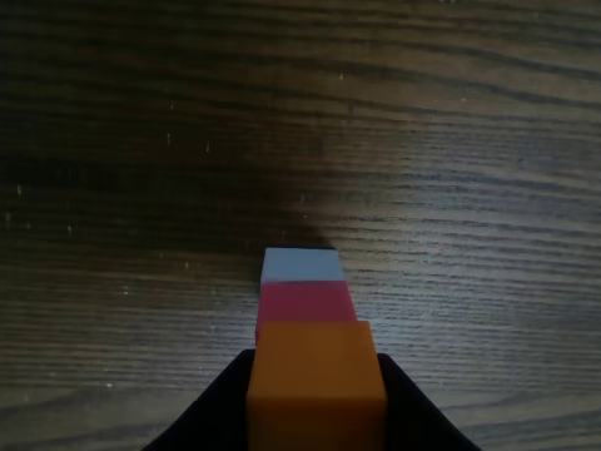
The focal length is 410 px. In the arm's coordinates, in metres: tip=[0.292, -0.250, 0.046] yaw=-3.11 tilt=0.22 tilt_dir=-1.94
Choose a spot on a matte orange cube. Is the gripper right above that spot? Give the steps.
Matte orange cube: at (316, 400)
Spot straight below the gripper: (311, 376)
Offset right in the image: about -0.001 m
Offset up in the image: about 0.011 m (as if seen from straight overhead; perspective puts the point's pixel below the landing spot)
Image right, in the arm's axes = (cos(yaw), sin(yaw)) = (cos(-3.11), sin(-3.11)) = (-1.000, -0.032)
Image up, in the arm's axes = (-sin(yaw), cos(yaw)) = (0.032, -1.000)
Move = offset right * image right + offset up * image up = -0.001 * (-1.000, -0.032) + 0.011 * (0.032, -1.000) = (0.001, -0.011) m
Goal = tip + move = (0.292, -0.250) + (0.001, -0.011) = (0.293, -0.261) m
Distance to move = sqrt(0.001^2 + (-0.011)^2) = 0.011 m
Lined up (within 0.02 m)? 0.011 < 0.02, so yes
